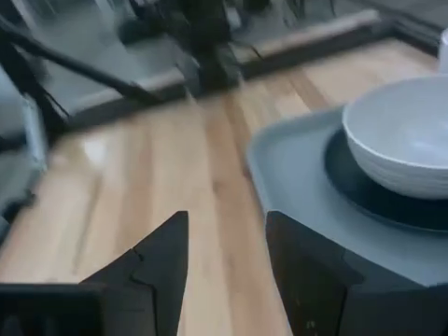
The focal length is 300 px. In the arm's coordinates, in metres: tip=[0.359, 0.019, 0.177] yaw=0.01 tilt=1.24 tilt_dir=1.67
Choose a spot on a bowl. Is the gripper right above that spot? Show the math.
Bowl: at (431, 131)
Going straight down, the gripper lands: below the image
Error right in the image ≈ 0.210 m
Error up in the image ≈ 0.201 m
Image right, in the arm's axes = (cos(yaw), sin(yaw)) = (cos(0.01), sin(0.01)) = (1.000, 0.010)
Image up, in the arm's axes = (-sin(yaw), cos(yaw)) = (-0.010, 1.000)
Move = error right · image right + error up · image up = 0.210 · (1.000, 0.010) + 0.201 · (-0.010, 1.000) = (0.208, 0.203) m
Target = tip + move = (0.359, 0.019) + (0.208, 0.203) = (0.567, 0.222) m
Length of the move = √(0.208² + 0.203²) = 0.291 m
Lined up (within 0.02 m)? 0.291 ≥ 0.02, so no
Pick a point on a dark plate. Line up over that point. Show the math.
Dark plate: at (371, 190)
Going straight down, the gripper lands: below the image
Error right in the image ≈ 0.131 m
Error up in the image ≈ 0.151 m
Image right, in the arm's axes = (cos(yaw), sin(yaw)) = (cos(0.01), sin(0.01)) = (1.000, 0.010)
Image up, in the arm's axes = (-sin(yaw), cos(yaw)) = (-0.010, 1.000)
Move = error right · image right + error up · image up = 0.131 · (1.000, 0.010) + 0.151 · (-0.010, 1.000) = (0.129, 0.152) m
Target = tip + move = (0.359, 0.019) + (0.129, 0.152) = (0.488, 0.171) m
Length of the move = √(0.129² + 0.152²) = 0.199 m
Lined up already (within 0.02 m)? 0.199 ≥ 0.02, so no
